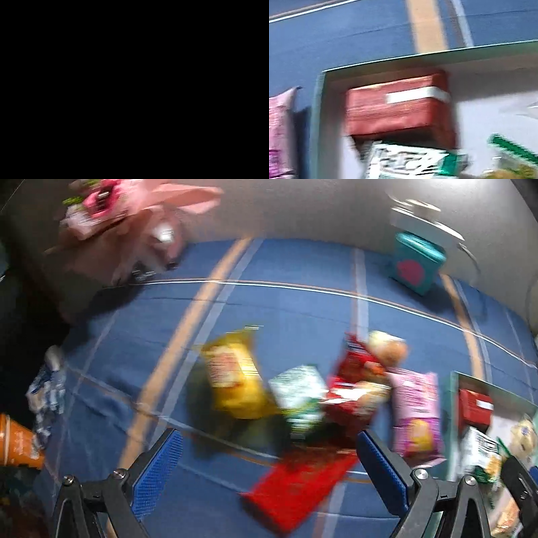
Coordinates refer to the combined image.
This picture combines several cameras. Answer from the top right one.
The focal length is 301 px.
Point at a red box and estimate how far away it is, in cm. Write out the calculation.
Position in the image: (399, 106)
Opposite edges: (345, 110), (451, 109)
Apparent size = √((451 − 345)² + (110 − 109)²) = 106 px
Real size ≈ 7.7 cm
Depth = focal length × real size ÷ apparent size = 301 × 7.7 ÷ 106 = 21.9 cm
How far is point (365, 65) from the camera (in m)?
0.226
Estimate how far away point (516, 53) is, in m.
0.218
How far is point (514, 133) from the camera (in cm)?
20.8
